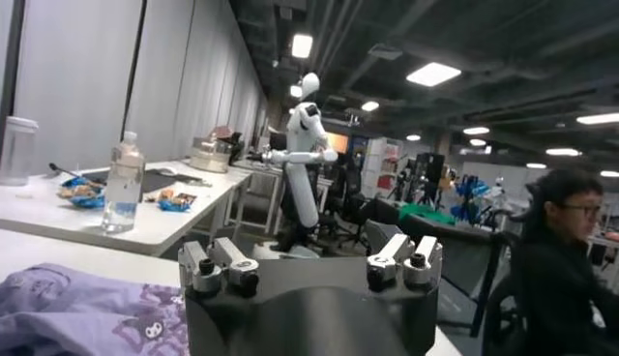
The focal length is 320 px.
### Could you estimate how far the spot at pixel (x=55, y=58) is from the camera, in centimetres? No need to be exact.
202 cm.

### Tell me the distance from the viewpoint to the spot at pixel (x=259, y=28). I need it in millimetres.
Approximately 6432 mm.

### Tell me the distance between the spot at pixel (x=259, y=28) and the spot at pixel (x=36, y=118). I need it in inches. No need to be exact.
That's roughly 207 in.

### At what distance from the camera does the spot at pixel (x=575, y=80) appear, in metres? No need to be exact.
5.36 m from the camera.

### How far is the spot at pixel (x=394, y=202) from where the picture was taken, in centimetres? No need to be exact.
The spot at pixel (x=394, y=202) sits about 297 cm away.

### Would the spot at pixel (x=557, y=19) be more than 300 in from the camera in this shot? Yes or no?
no

